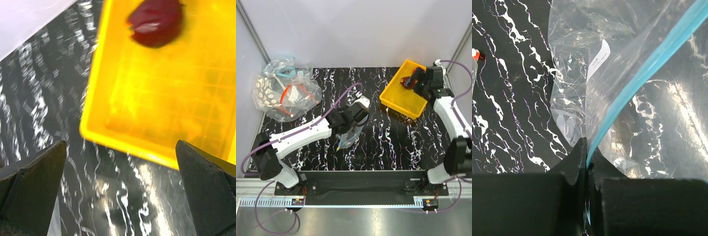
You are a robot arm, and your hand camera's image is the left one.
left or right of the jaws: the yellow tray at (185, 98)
right
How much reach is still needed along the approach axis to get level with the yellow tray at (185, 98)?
15.4 cm
